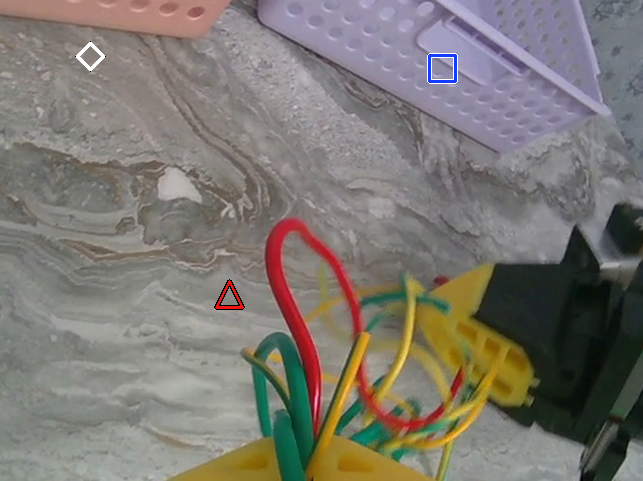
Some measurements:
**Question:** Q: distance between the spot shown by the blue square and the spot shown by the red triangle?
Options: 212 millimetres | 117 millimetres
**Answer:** 212 millimetres

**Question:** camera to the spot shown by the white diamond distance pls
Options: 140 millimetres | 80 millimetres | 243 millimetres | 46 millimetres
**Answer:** 243 millimetres

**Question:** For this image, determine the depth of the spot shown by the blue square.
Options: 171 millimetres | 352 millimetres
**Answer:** 352 millimetres

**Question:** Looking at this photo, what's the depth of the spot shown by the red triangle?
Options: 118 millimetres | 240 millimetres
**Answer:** 240 millimetres

